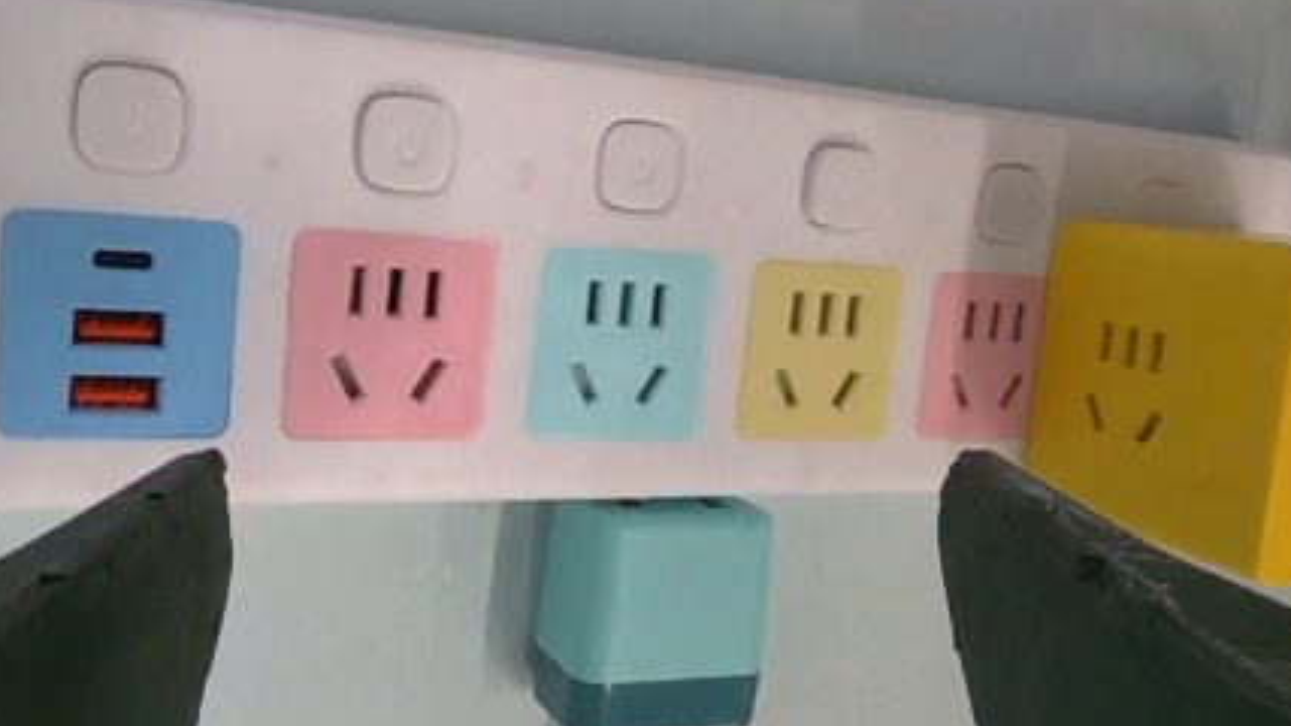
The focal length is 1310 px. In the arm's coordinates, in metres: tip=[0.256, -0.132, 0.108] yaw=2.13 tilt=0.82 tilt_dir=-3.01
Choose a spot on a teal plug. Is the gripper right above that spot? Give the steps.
Teal plug: at (651, 618)
Where the gripper would land: (411, 383)
Offset right in the picture ~ 0.046 m
Offset up in the picture ~ -0.049 m
Picture right, in the arm's axes = (cos(yaw), sin(yaw)) = (cos(2.13), sin(2.13)) = (-0.531, 0.848)
Picture up, in the arm's axes = (-sin(yaw), cos(yaw)) = (-0.848, -0.531)
Move = offset right * picture right + offset up * picture up = 0.046 * (-0.531, 0.848) + (-0.049) * (-0.848, -0.531) = (0.017, 0.065) m
New position = tip + move = (0.256, -0.132) + (0.017, 0.065) = (0.273, -0.067) m
Distance to move = sqrt(0.017**2 + 0.065**2) = 0.067 m
Lined up (within 0.02 m)? 0.067 >= 0.02, so no
